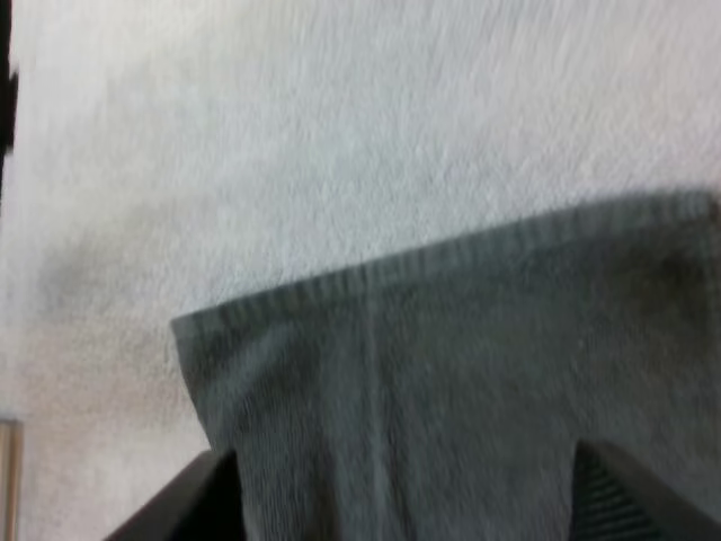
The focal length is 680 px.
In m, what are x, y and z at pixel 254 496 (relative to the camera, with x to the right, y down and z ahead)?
(-0.063, 0.118, 0.378)

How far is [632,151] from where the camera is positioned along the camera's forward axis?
0.832 feet

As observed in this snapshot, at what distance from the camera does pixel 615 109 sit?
0.258 m

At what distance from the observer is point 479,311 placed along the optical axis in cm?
29.4

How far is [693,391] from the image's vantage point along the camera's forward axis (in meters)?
0.240

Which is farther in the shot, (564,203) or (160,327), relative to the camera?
(160,327)

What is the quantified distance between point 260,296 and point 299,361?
1.81 inches

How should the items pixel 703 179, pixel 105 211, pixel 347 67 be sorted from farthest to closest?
pixel 105 211
pixel 347 67
pixel 703 179

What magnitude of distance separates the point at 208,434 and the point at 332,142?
187 mm

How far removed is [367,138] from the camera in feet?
1.099

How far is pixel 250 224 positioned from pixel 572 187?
19.0cm

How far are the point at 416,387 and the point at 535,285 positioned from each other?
2.96 inches

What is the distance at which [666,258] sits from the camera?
246 mm

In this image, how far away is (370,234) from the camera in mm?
333

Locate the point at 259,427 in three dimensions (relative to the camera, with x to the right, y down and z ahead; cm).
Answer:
(-6.0, 8.0, 37.7)

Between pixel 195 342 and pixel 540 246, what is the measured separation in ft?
0.756

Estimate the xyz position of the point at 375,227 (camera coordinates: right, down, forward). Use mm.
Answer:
(4, -26, 331)

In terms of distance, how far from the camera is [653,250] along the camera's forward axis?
0.815 ft

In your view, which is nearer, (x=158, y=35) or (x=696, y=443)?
(x=696, y=443)

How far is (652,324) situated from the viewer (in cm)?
24.9

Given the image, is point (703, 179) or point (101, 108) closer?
point (703, 179)

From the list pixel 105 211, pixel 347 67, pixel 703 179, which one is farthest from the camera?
pixel 105 211

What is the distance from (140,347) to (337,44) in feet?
0.785
